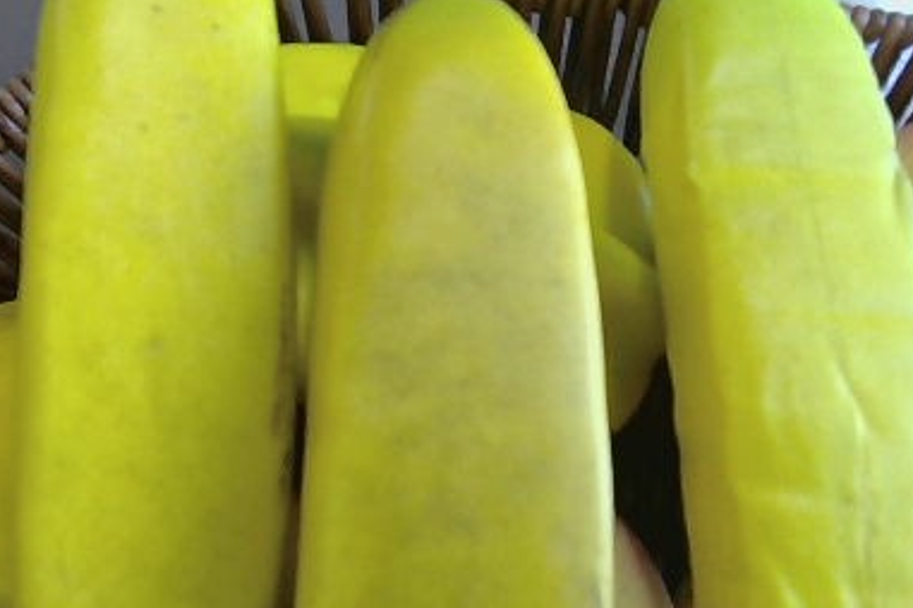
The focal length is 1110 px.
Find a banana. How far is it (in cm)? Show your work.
Position in the image: (456, 515)
Opposite edges: (304, 465), (610, 477)
Span in the image = √((610 - 304)² + (477 - 465)²) = 306 px
Actual span ≈ 3.4 cm
Depth = focal length · actual span / span in the image = 1110 · 3.4 / 306 = 12.3 cm
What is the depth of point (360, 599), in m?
0.118
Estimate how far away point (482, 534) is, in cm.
11.5
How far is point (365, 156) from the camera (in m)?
0.128
